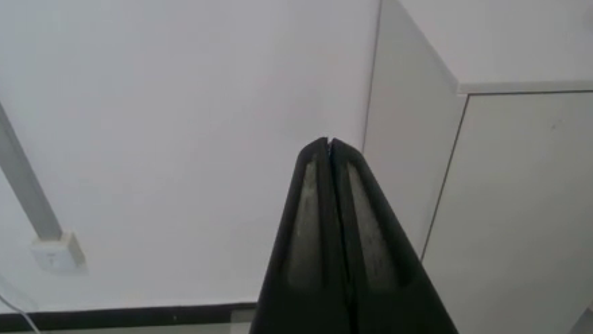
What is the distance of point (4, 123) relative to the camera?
61.3 centimetres

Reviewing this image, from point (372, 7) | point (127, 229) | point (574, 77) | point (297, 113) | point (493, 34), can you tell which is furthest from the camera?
point (127, 229)

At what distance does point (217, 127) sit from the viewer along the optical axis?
646 mm

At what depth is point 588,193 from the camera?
15.35 inches

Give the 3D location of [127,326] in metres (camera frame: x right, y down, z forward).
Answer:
(-0.364, 0.343, 0.945)

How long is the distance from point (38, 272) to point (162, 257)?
0.789 ft

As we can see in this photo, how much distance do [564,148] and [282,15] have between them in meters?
0.350

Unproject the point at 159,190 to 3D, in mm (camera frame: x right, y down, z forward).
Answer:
(-221, 38, 715)

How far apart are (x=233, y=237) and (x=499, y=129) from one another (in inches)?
21.98

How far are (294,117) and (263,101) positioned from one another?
51mm

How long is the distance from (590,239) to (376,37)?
1.089 ft

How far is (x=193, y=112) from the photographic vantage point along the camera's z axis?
0.627 meters

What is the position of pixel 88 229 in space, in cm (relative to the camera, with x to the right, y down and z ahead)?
(-36.1, 10.8, 76.2)

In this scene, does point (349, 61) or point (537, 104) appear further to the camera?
point (349, 61)

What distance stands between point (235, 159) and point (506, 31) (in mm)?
420

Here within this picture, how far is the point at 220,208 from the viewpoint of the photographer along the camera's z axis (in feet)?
2.455

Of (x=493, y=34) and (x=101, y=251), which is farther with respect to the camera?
(x=101, y=251)

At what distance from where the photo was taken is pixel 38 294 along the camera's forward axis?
872mm

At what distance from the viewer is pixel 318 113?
640mm

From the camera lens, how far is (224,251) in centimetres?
82.1

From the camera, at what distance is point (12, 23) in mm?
534

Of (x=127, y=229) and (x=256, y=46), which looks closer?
(x=256, y=46)

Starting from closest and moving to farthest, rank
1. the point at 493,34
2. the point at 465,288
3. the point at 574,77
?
the point at 574,77 < the point at 493,34 < the point at 465,288
